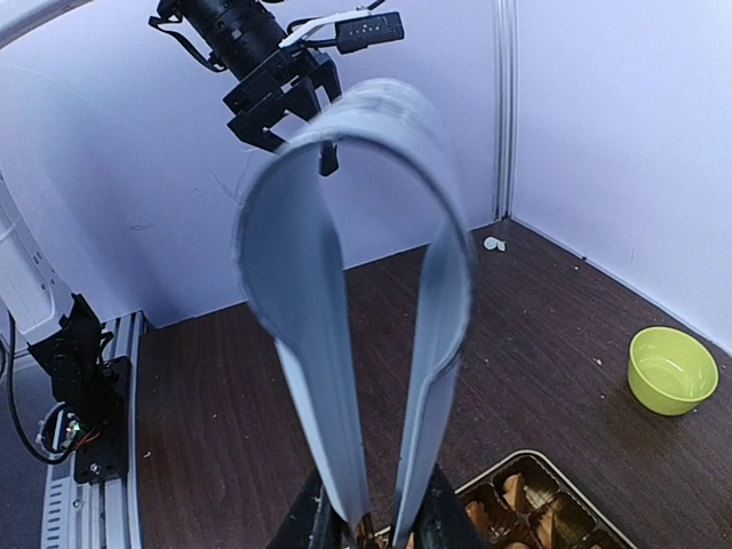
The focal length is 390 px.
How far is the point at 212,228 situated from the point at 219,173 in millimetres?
88

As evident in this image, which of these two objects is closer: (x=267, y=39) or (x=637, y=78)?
(x=267, y=39)

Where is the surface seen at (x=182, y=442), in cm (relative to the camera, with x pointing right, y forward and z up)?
(-20.4, 35.7, -18.4)

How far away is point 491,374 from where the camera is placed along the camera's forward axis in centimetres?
41.4

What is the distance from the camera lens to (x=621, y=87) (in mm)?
447

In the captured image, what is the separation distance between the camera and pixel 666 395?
0.29 m

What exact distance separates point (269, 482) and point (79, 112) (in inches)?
20.52

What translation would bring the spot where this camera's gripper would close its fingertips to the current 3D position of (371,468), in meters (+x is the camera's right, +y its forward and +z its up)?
(-0.002, 0.236, -0.127)

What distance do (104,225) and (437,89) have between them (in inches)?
22.91

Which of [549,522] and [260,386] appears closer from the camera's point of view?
[549,522]

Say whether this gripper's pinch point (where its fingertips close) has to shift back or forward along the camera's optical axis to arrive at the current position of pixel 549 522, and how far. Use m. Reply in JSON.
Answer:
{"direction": "forward", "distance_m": 0.132}

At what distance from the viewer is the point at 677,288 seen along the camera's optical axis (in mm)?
456

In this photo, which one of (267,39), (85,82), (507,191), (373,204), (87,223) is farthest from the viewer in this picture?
(507,191)

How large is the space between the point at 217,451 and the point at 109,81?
48.6 cm

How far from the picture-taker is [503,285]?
21.87 inches

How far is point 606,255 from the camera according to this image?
0.57m

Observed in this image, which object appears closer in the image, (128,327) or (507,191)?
(128,327)

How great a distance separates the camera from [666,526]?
0.22 m

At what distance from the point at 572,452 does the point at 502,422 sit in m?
0.08

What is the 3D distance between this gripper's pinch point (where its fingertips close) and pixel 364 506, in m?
0.03

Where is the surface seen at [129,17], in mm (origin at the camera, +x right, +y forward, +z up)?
(-320, 367, 336)

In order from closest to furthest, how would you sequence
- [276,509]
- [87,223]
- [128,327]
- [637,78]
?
[276,509]
[637,78]
[87,223]
[128,327]

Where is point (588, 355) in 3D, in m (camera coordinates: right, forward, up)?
(0.264, 0.416, -0.102)

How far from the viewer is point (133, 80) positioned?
41.3 centimetres

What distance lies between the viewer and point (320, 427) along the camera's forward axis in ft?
0.20

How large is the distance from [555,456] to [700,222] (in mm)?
377

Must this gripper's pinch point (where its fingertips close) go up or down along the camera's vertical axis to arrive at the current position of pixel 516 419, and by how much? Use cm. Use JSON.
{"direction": "down", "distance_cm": 9.6}
